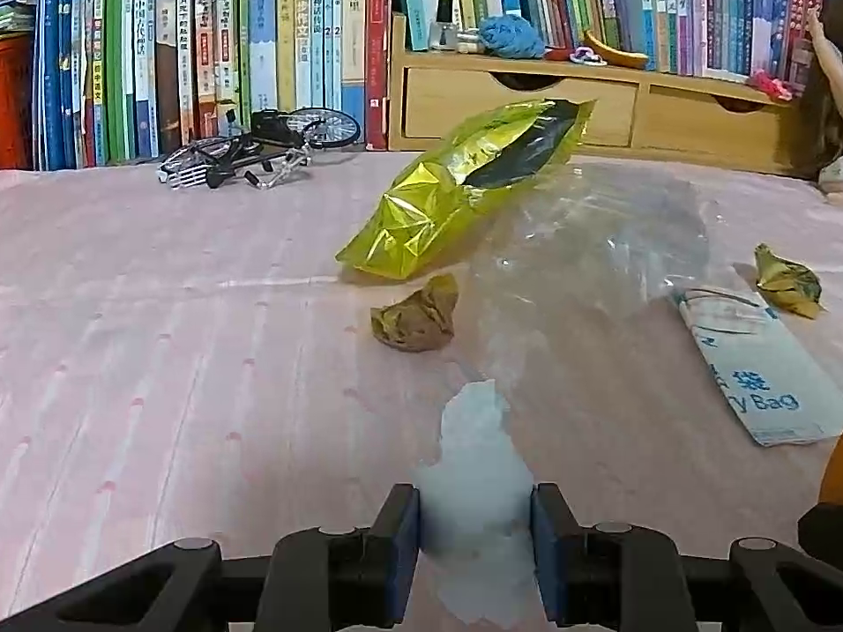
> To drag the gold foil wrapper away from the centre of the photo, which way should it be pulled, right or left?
right
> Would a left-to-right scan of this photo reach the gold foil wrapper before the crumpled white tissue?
no
